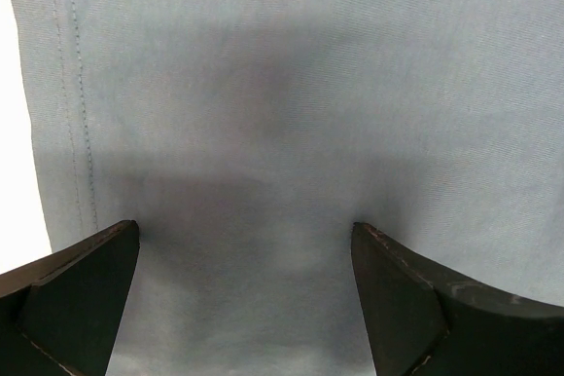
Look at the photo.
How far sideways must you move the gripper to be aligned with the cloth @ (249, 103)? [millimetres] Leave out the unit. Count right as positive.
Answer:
+3
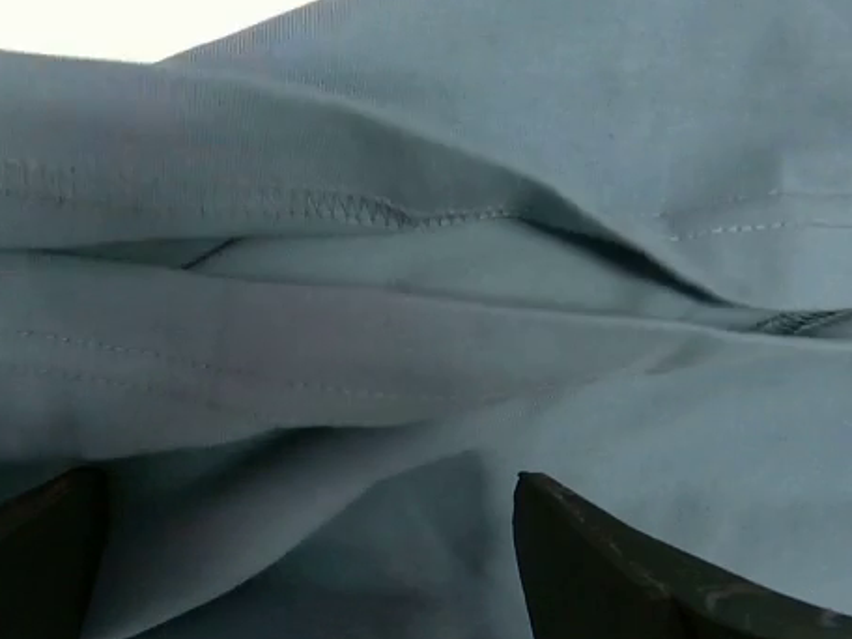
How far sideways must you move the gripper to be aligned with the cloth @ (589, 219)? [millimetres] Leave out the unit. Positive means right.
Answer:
+52
